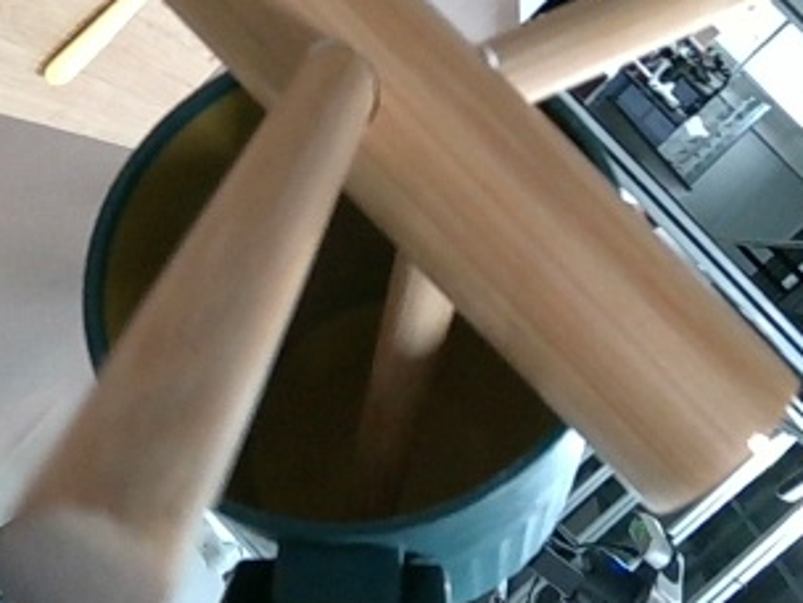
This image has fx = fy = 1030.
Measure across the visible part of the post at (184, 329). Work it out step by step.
Real size: about 1.1 cm
Edge pixels: (140, 302), (265, 380)
Apparent size = sqrt((265 - 140)^2 + (380 - 302)^2) = 147 px
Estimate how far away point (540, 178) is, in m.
0.120
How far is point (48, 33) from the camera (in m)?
0.518
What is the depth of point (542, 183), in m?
0.120
